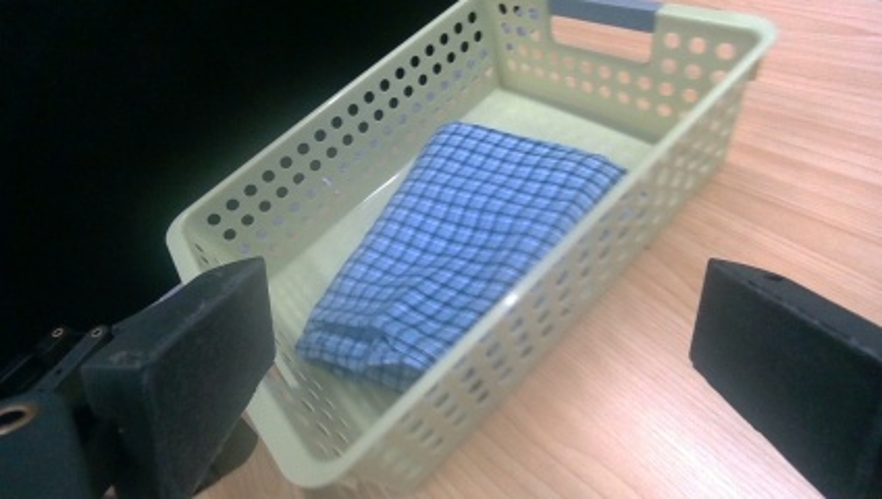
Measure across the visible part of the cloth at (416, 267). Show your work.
Actual span ≈ 18.4 cm
Edge pixels: (322, 361), (542, 142)
Span in pixels = √((542 − 322)² + (361 − 142)²) = 310 px
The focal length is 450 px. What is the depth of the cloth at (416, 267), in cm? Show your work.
Distance from the camera = focal length × actual span / span in pixels = 450 × 18.4 / 310 = 26.7 cm
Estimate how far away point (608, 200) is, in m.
0.185
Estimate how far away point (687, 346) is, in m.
0.220
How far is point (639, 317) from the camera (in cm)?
23.6
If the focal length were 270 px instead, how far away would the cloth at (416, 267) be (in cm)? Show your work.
Distance from the camera = focal length × actual span / span in pixels = 270 × 18.4 / 310 = 16.0 cm
